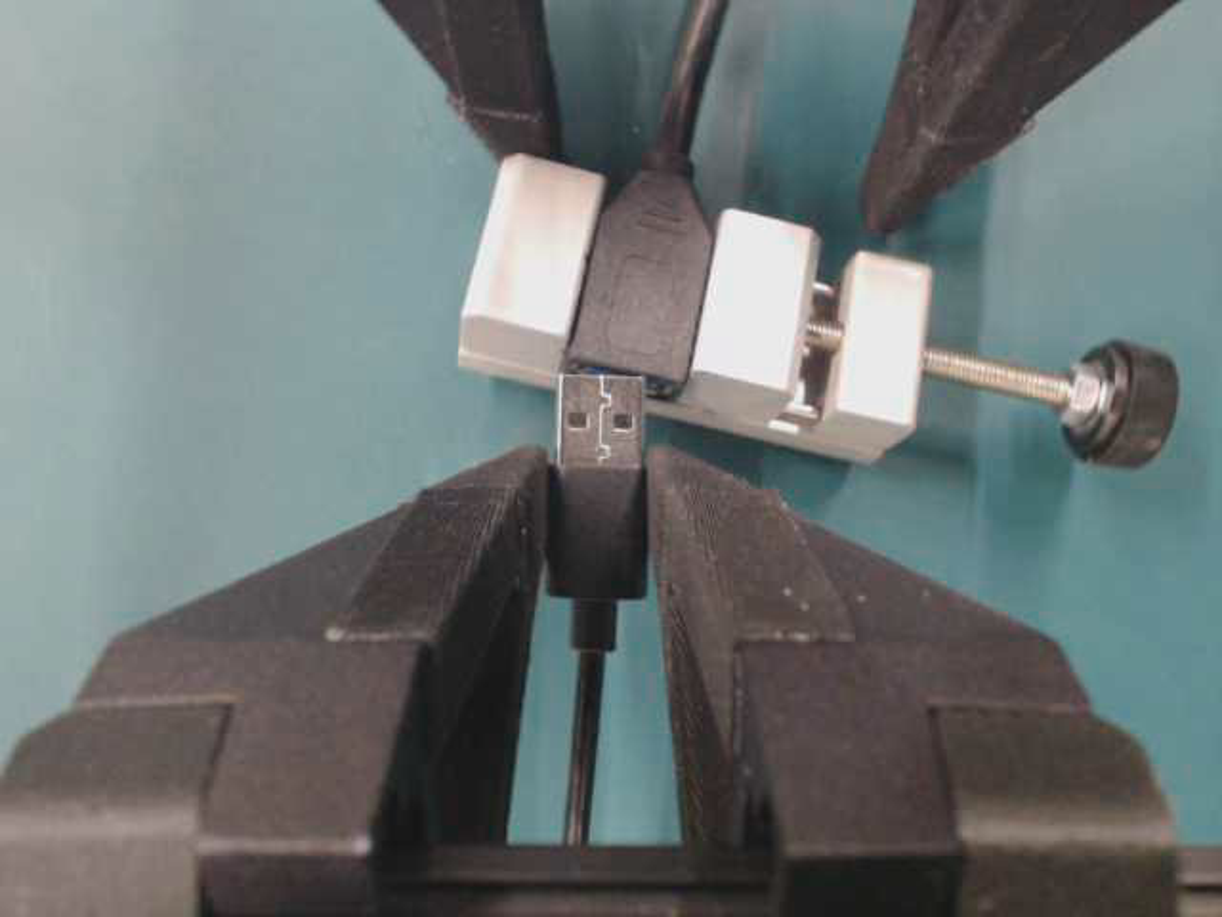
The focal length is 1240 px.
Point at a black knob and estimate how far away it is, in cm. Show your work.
Location: (1127, 434)
Opposite edges: (1108, 465), (1140, 347)
Size in pixels = sqrt((1140 - 1108)**2 + (465 - 347)**2) = 122 px
Physical size ~ 1.7 cm
Distance = focal length * physical size / size in pixels = 1240 * 1.7 / 122 = 17.3 cm
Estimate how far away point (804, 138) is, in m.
0.19
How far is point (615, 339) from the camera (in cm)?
15.9
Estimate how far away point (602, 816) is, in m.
0.18
